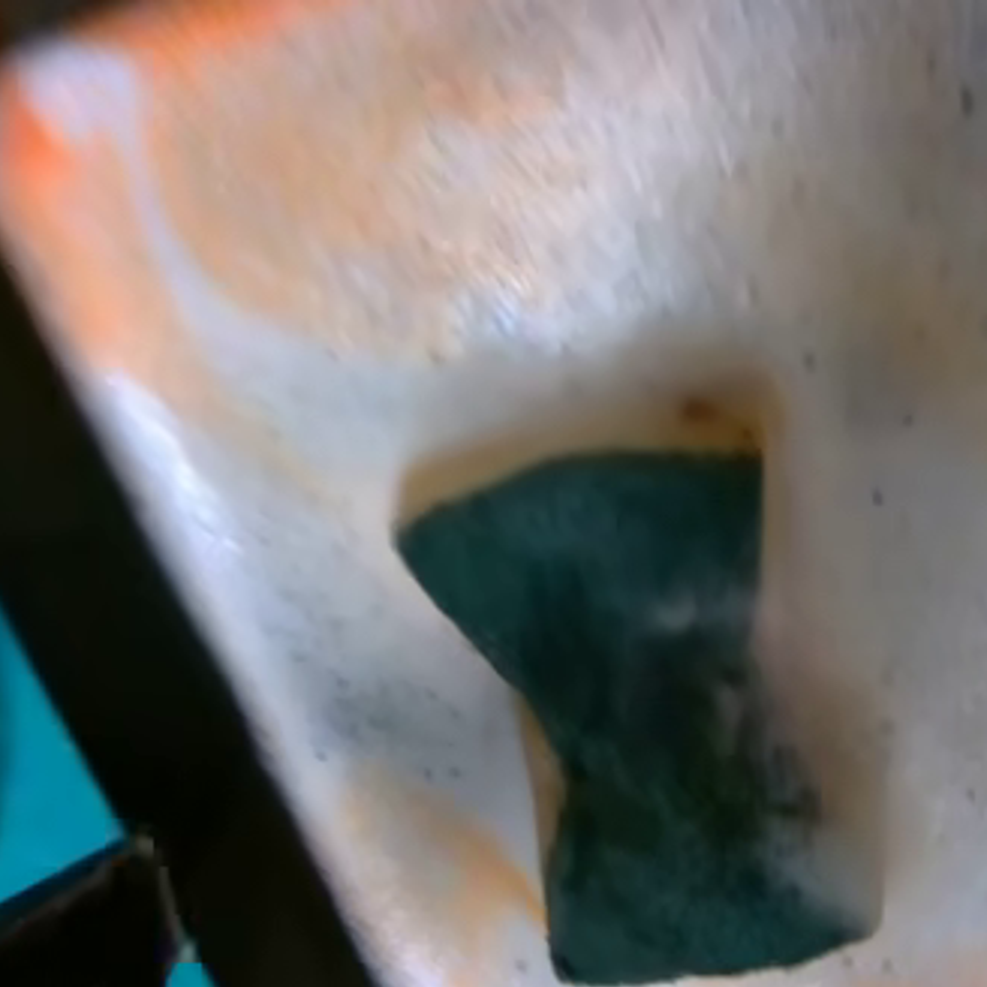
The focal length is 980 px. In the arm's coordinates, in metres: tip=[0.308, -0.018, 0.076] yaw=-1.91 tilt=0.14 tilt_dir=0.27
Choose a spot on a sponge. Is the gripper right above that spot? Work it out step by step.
Sponge: at (651, 723)
Spot straight below the gripper: (655, 667)
Gap right in the picture ≈ -0.001 m
Gap up in the picture ≈ -0.010 m
Picture right, in the arm's axes = (cos(yaw), sin(yaw)) = (cos(-1.91), sin(-1.91)) = (-0.333, -0.943)
Picture up, in the arm's axes = (-sin(yaw), cos(yaw)) = (0.943, -0.333)
Move = gap right · picture right + gap up · picture up = -0.001 · (-0.333, -0.943) + (-0.010) · (0.943, -0.333) = (-0.009, 0.004) m
New position = tip + move = (0.308, -0.018) + (-0.009, 0.004) = (0.299, -0.014) m
Distance to move = √((-0.009)² + 0.004²) = 0.010 m
Lined up (within 0.02 m)? 0.010 < 0.02, so yes
